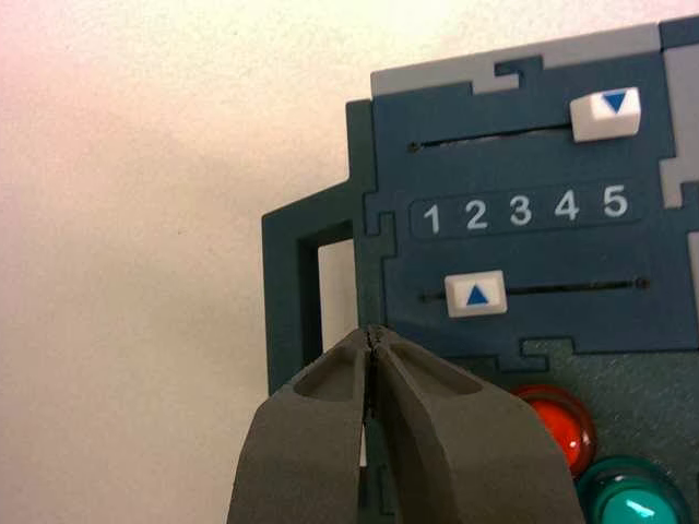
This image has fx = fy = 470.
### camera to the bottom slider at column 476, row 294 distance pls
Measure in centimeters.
14.8 cm from the camera.

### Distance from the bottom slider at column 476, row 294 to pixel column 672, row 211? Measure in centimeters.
Straight line: 6.9 cm.

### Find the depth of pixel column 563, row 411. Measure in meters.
It's roughly 0.148 m from the lens.

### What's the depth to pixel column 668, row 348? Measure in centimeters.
14.7 cm.

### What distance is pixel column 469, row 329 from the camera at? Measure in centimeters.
Looks like 16.1 cm.

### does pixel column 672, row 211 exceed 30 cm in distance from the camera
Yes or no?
no

